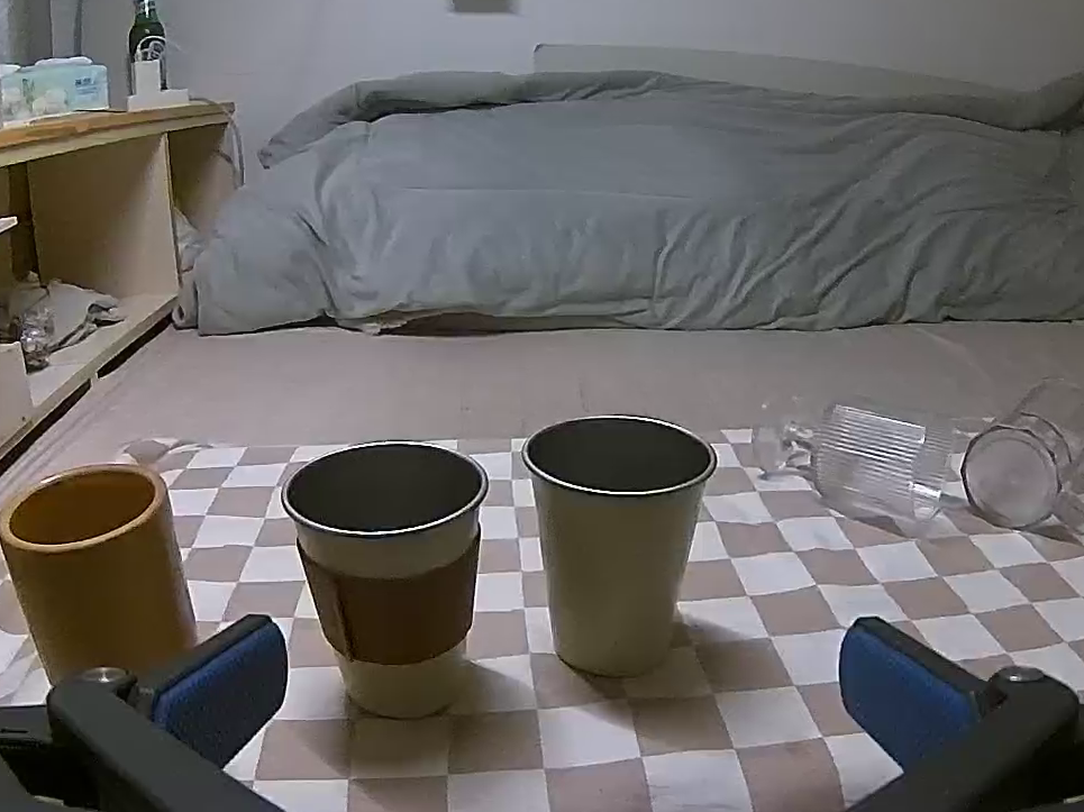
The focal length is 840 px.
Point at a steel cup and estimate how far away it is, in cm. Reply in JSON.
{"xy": [619, 541], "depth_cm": 34.2}
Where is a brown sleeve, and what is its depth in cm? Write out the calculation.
Location: (397, 619)
Opposite edges: (317, 610), (472, 597)
Size in pixels = sqrt((472 - 317)^2 + (610 - 597)^2) = 156 px
Actual size: about 6.4 cm
Distance from the camera = focal length * actual size / size in pixels = 840 * 6.4 / 156 = 34.5 cm
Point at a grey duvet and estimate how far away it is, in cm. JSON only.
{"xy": [712, 204], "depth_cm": 120.0}
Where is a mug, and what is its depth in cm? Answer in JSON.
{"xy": [1027, 468], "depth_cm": 47.7}
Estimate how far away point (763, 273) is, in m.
1.190
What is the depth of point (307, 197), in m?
1.118
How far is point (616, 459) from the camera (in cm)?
39.9
